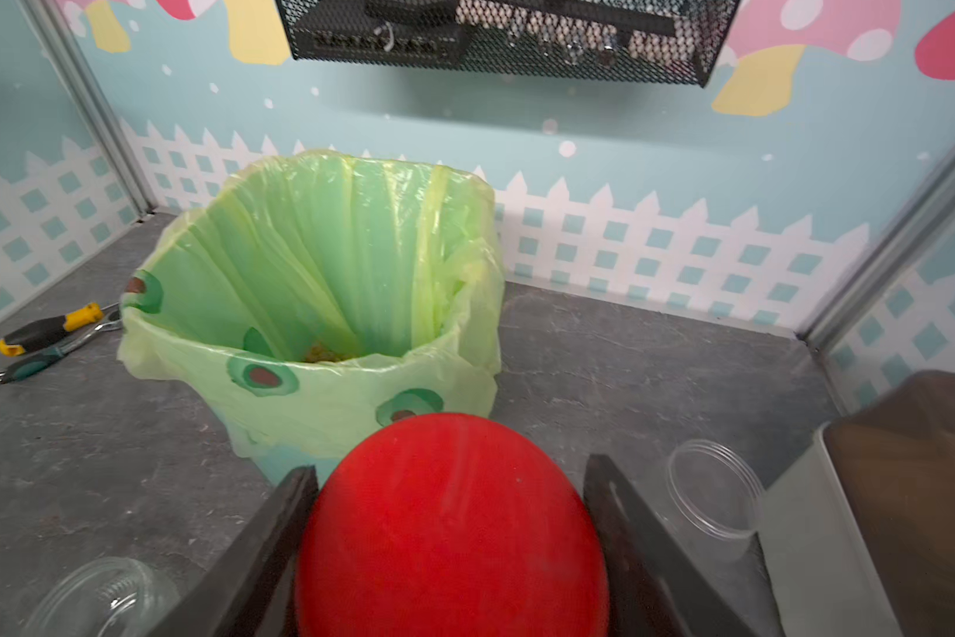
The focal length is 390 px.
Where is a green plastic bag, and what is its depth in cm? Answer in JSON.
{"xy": [339, 253], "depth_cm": 38.9}
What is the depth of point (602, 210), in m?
0.575
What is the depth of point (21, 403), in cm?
47.6
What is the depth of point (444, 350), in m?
0.206
